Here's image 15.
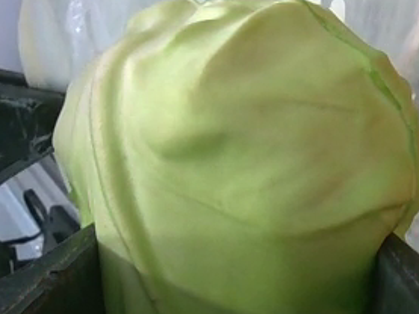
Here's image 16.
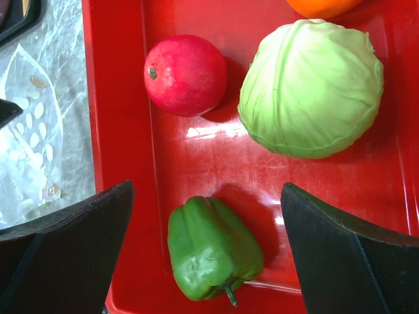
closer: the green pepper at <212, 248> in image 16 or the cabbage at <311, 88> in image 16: the cabbage
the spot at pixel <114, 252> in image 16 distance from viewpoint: 12.2cm
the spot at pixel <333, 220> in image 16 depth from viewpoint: 8.7cm
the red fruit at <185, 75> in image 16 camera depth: 21.9cm
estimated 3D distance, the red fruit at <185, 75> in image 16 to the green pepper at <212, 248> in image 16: 14.6cm
